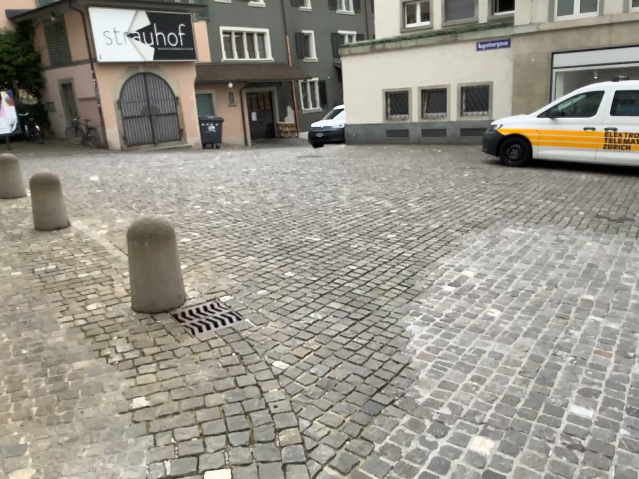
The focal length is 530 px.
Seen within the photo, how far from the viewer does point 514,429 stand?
2.49 m

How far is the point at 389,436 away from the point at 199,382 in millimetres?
1076

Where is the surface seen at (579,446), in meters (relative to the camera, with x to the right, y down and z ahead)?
(1.20, 0.93, 2.39)

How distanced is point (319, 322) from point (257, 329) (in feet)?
1.42

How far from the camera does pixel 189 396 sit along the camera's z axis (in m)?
2.73

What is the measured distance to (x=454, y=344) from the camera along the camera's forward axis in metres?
3.33

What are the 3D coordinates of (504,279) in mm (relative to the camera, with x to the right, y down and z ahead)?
(1671, 349, 4648)

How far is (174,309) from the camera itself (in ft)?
12.7

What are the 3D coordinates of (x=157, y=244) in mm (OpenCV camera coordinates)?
(-1128, 34, 3805)

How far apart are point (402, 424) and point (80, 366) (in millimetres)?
1857

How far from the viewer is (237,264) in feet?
15.8

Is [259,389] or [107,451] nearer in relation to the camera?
[107,451]

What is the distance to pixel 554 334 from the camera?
3.52 meters

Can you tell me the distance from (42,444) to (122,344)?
1.01m

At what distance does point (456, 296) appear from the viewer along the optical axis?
416 centimetres

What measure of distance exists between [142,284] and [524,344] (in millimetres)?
2628

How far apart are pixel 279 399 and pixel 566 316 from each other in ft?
7.60

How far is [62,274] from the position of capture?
185 inches

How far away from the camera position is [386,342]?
3.34 metres
